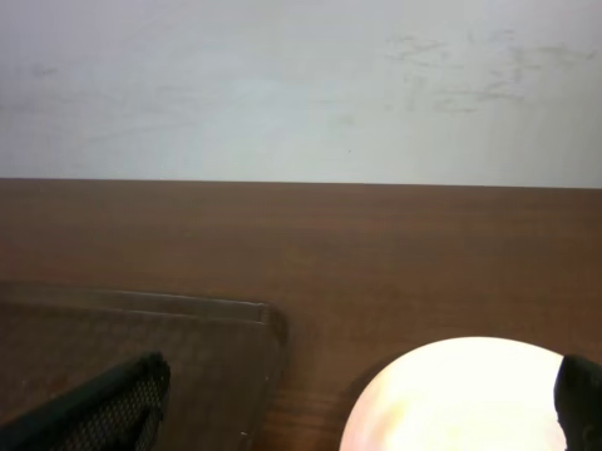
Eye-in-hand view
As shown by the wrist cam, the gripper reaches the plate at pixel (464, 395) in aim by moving down.
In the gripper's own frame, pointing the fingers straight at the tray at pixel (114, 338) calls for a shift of 213 mm to the left and 164 mm down.
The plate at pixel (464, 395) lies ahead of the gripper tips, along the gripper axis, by 138 mm.
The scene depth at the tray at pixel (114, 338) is 348 mm.
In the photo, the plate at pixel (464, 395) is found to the right of the gripper.
